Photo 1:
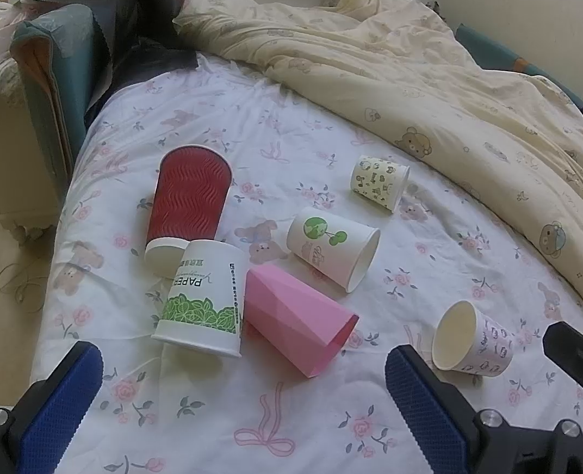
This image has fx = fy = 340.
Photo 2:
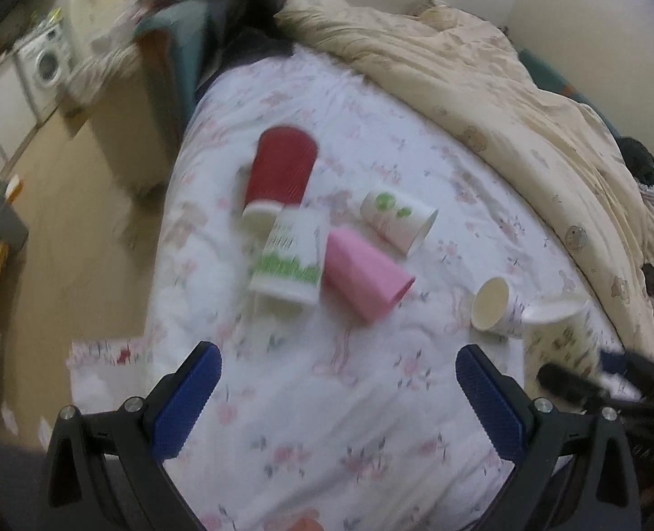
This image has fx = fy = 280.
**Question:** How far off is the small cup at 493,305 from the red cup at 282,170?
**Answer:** Measured in 3D, the distance from the red cup at 282,170 to the small cup at 493,305 is 29.6 centimeters.

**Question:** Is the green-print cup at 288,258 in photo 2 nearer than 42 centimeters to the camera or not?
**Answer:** yes

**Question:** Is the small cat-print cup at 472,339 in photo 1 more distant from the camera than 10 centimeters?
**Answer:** yes

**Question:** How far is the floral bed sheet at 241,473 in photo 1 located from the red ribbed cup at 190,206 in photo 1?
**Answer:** Going straight from the floral bed sheet at 241,473 in photo 1 to the red ribbed cup at 190,206 in photo 1 covers 24.0 centimeters.

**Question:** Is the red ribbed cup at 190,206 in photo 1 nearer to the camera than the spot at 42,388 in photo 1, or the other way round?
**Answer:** In the depth comparison of the spot at 42,388 in photo 1 and the red ribbed cup at 190,206 in photo 1, the closer one is the spot at 42,388 in photo 1.

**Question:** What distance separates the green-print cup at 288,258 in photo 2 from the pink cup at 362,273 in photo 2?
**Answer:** Straight-line distance, the green-print cup at 288,258 in photo 2 to the pink cup at 362,273 in photo 2: 7.3 centimeters.

